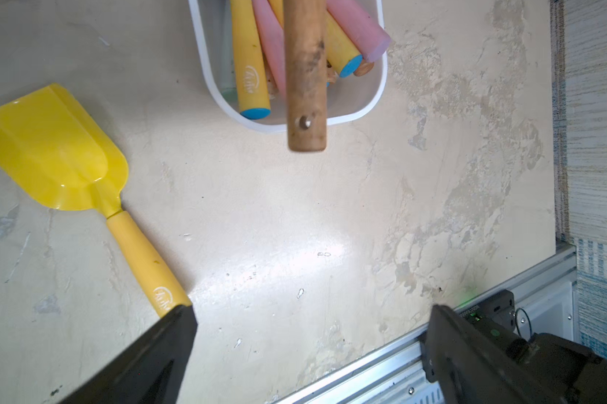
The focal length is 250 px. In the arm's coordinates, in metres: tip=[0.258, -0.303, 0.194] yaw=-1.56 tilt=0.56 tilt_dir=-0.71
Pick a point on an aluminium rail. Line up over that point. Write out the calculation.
Aluminium rail: pixel (391, 364)
Spot straight below the gripper: (248, 220)
Offset right in the picture: about 0.190 m
Offset up in the picture: about -0.207 m
Picture right, in the arm's axes = (cos(yaw), sin(yaw)) = (cos(-1.56), sin(-1.56)) = (0.011, -1.000)
Picture up, in the arm's axes = (-sin(yaw), cos(yaw)) = (1.000, 0.011)
Move = offset right * picture right + offset up * picture up = 0.190 * (0.011, -1.000) + (-0.207) * (1.000, 0.011) = (-0.205, -0.192) m
Goal = tip + move = (0.258, -0.303) + (-0.205, -0.192) = (0.053, -0.495) m
Length of the move = sqrt((-0.205)^2 + (-0.192)^2) = 0.281 m
Lined up to begin with (within 0.02 m)? 0.281 >= 0.02, so no
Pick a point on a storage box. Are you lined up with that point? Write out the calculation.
Storage box: pixel (376, 90)
Spot straight below the gripper: (248, 220)
Offset right in the picture: about 0.109 m
Offset up in the picture: about 0.120 m
Picture right, in the arm's axes = (cos(yaw), sin(yaw)) = (cos(-1.56), sin(-1.56)) = (0.011, -1.000)
Picture up, in the arm's axes = (-sin(yaw), cos(yaw)) = (1.000, 0.011)
Move = offset right * picture right + offset up * picture up = 0.109 * (0.011, -1.000) + 0.120 * (1.000, 0.011) = (0.121, -0.108) m
Goal = tip + move = (0.258, -0.303) + (0.121, -0.108) = (0.379, -0.411) m
Length of the move = sqrt(0.121^2 + (-0.108)^2) = 0.162 m
Lined up (within 0.02 m)? 0.162 >= 0.02, so no
